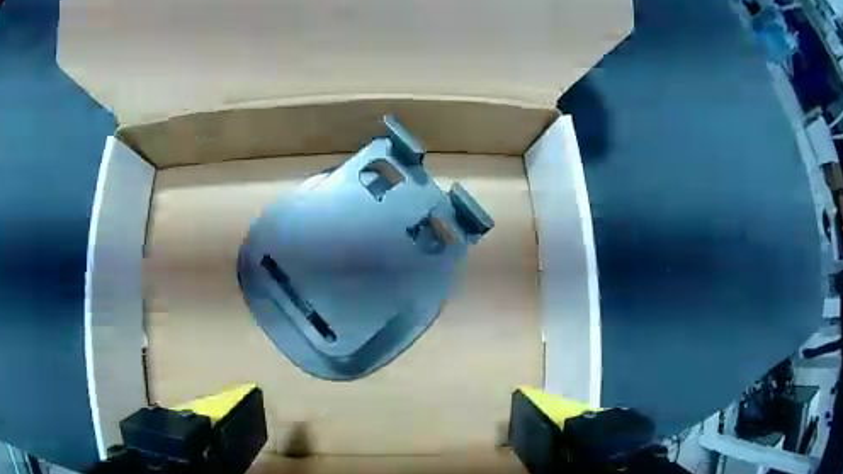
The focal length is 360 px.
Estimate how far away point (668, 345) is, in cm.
15.0
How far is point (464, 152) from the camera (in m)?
0.155
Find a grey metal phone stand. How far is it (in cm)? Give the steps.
Position in the image: (388, 220)
Edge pixels: (273, 341), (432, 182)
Size in pixels = sqrt((432 - 273)**2 + (341 - 182)**2) = 225 px
True size ~ 8.7 cm
Depth = focal length * true size / size in pixels = 360 * 8.7 / 225 = 13.9 cm
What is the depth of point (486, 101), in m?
0.124
